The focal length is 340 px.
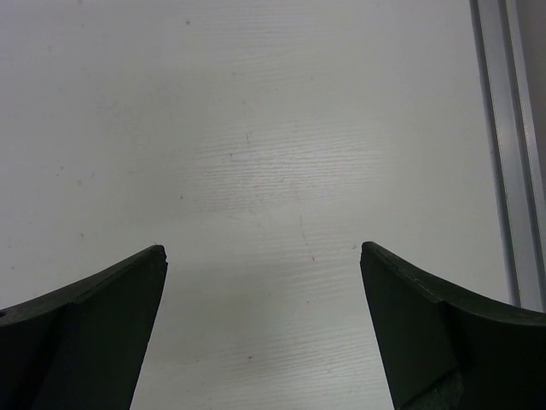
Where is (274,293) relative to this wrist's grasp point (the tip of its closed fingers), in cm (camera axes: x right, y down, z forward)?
(0.5, 5.4, 14.0)

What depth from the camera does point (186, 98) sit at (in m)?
0.291

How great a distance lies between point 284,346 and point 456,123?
0.255m

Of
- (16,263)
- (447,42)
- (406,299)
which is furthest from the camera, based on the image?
(447,42)

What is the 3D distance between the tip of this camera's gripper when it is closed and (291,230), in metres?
0.145

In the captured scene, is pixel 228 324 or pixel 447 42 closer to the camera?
pixel 228 324

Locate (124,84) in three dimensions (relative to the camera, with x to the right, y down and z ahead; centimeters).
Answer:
(-12.9, -10.6, 28.8)

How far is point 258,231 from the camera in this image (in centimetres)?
29.1

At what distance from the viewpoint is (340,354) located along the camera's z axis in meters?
0.291

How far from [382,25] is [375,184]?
0.487 ft

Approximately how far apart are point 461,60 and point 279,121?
184mm

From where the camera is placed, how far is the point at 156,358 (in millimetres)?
279

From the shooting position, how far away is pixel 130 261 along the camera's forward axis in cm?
11.8

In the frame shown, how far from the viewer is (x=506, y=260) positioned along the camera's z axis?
31.5cm

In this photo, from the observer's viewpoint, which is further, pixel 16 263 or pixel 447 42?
pixel 447 42

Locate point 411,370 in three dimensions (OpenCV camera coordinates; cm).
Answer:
(3.9, 4.6, 9.4)

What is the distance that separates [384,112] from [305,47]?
0.092 metres

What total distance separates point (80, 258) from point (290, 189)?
0.185 meters

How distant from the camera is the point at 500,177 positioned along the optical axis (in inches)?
12.73

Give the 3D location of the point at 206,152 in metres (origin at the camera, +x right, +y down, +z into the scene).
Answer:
(-0.058, -0.047, 0.291)

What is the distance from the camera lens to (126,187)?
11.17 inches

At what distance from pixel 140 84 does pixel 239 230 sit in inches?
5.99

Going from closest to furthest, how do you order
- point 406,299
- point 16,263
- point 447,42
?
point 406,299
point 16,263
point 447,42

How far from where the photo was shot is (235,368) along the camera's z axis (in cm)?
28.4

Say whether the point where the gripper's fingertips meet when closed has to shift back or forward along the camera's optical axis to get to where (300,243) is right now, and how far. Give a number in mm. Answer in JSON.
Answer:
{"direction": "forward", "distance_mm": 144}

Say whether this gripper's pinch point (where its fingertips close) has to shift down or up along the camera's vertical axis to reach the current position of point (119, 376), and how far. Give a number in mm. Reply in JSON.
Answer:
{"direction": "down", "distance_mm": 33}
